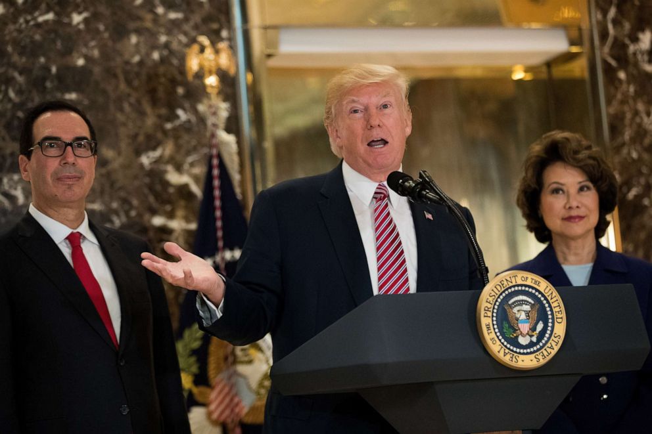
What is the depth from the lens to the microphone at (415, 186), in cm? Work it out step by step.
Opposite edges: (387, 177), (443, 202)
Physical span across the view ≈ 15.4 cm
Span in the image = √((443 − 387)² + (202 − 177)²) = 61 px
Focal length ≈ 1720 px
Depth = focal length × physical span / span in the image = 1720 × 15.4 / 61 = 434.2 cm
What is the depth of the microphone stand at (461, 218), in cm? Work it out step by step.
Opposite edges: (421, 169), (489, 281)
Physical span across the view ≈ 31.5 cm
Span in the image = √((489 − 421)² + (281 − 169)²) = 131 px
Depth = focal length × physical span / span in the image = 1720 × 31.5 / 131 = 413.6 cm
